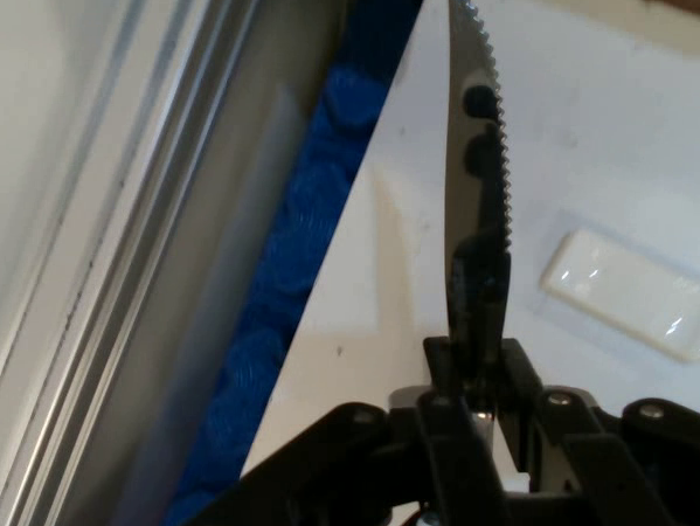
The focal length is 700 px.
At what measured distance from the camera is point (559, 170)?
1.129ft

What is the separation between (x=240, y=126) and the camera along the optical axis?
572mm

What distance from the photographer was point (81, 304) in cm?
42.2

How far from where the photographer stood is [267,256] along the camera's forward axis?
0.637 meters

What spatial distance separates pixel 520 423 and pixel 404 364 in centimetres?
21.1

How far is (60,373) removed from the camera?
0.420 meters

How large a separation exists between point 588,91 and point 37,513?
1.301ft

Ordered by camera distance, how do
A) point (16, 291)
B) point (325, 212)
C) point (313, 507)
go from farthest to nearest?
point (325, 212) → point (16, 291) → point (313, 507)

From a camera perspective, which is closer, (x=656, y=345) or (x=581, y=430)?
(x=581, y=430)

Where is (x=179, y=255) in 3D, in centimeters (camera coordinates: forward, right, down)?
(58.9, -14.2, -0.6)

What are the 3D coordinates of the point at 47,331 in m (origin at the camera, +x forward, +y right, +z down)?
(0.425, -0.181, 0.041)

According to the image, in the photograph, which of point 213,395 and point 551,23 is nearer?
point 551,23

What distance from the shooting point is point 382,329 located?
361 mm

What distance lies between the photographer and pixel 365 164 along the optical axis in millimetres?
369

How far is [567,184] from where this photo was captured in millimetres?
343

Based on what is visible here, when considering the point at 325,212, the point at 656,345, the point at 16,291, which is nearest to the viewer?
the point at 656,345

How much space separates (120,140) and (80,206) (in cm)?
4.7

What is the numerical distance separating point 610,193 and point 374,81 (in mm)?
304

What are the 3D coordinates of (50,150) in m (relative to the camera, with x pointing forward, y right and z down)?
(0.432, -0.182, -0.069)

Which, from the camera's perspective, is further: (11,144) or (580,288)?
(11,144)

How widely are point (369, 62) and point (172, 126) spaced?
232 mm

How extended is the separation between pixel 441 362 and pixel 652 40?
0.249 meters

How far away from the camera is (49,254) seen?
0.428 meters
